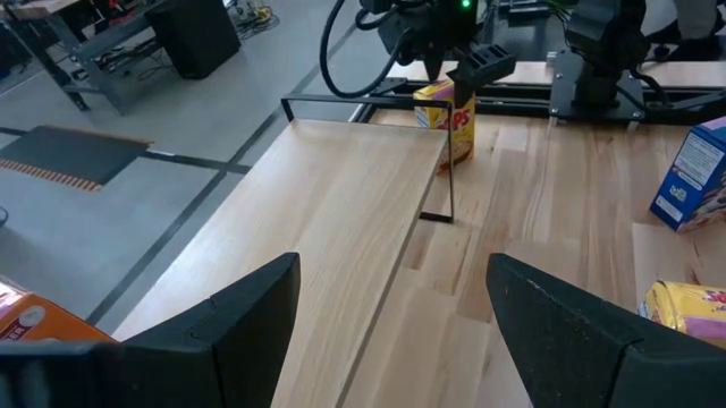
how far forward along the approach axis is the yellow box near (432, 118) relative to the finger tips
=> 39.7 centimetres
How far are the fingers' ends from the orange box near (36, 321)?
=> 18.1 centimetres
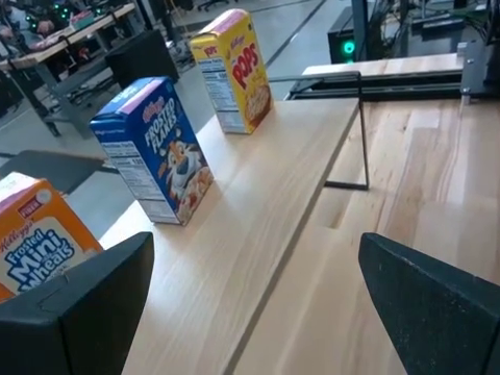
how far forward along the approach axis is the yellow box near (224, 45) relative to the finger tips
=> 28.8 centimetres
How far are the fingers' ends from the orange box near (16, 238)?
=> 17.6 centimetres
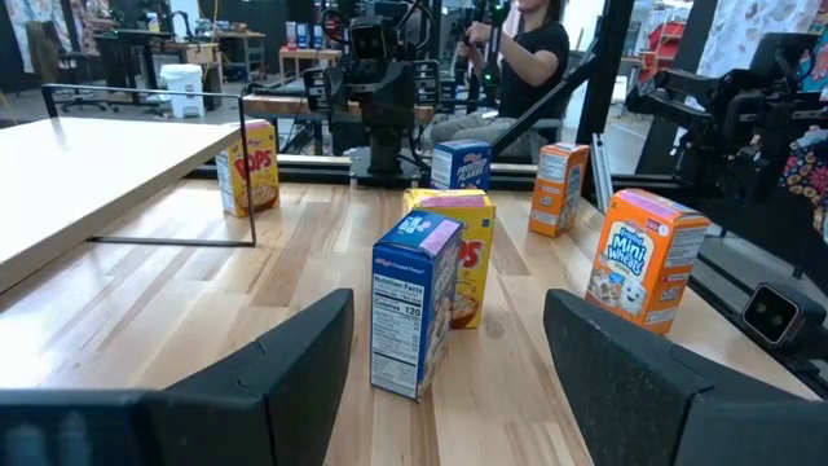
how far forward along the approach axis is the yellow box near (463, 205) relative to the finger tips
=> 23.7 centimetres
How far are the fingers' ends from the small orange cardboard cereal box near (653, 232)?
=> 31.1 centimetres
